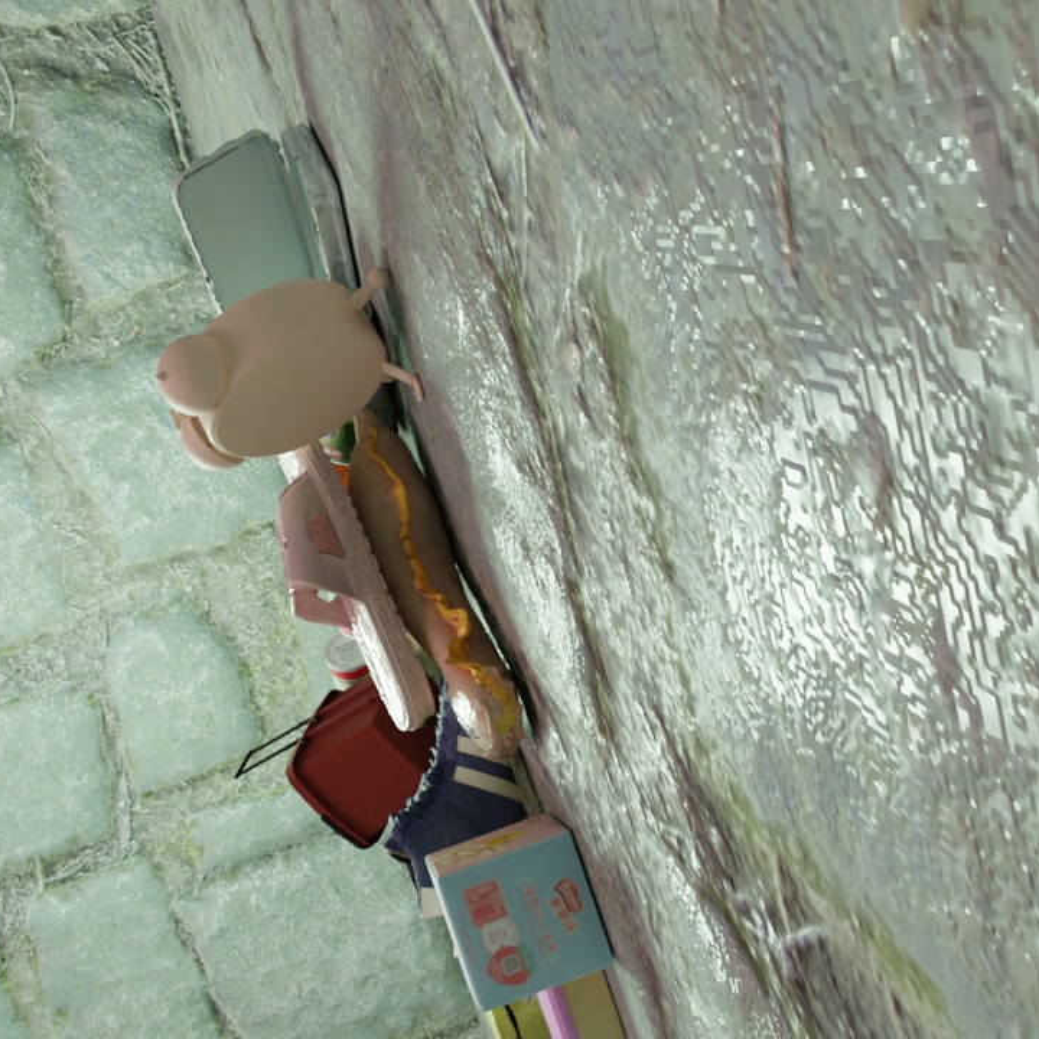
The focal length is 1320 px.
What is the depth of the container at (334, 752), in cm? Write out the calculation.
Opposite edges: (250, 749), (385, 827)
Actual size across the view ≈ 15.1 cm
Size in the image = √((385 - 250)² + (827 - 749)²) = 156 px
Distance = focal length × actual size / size in the image = 1320 × 15.1 / 156 = 127.8 cm
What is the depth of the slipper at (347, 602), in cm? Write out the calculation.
Opposite edges: (296, 450), (418, 729)
Actual size across the view ≈ 22.0 cm
Size in the image = √((418 - 296)² + (729 - 450)²) = 305 px
Distance = focal length × actual size / size in the image = 1320 × 22.0 / 305 = 95.2 cm
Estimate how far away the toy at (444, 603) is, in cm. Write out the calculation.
Opposite edges: (357, 414), (501, 756)
Actual size across the view ≈ 25.9 cm
Size in the image = √((501 - 357)² + (756 - 414)²) = 371 px
Distance = focal length × actual size / size in the image = 1320 × 25.9 / 371 = 92.2 cm
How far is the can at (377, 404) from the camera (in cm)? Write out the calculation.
Opposite edges: (385, 328), (337, 468)
Actual size across the view ≈ 11.2 cm
Size in the image = √((385 - 337)² + (468 - 328)²) = 148 px
Distance = focal length × actual size / size in the image = 1320 × 11.2 / 148 = 99.9 cm
